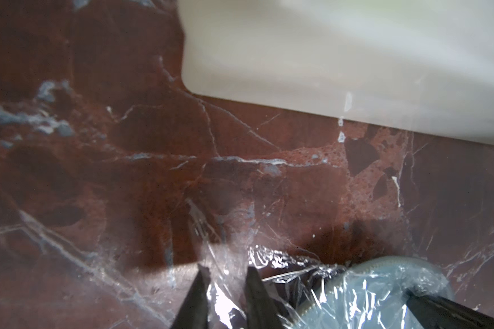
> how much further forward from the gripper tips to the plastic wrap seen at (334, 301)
About 1.0 centimeters, forward only.
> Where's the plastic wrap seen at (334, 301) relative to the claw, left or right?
I'd say right.
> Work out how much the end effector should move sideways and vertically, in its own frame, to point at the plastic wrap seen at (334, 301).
The gripper should go 6.7 centimeters right and 3.7 centimeters down.
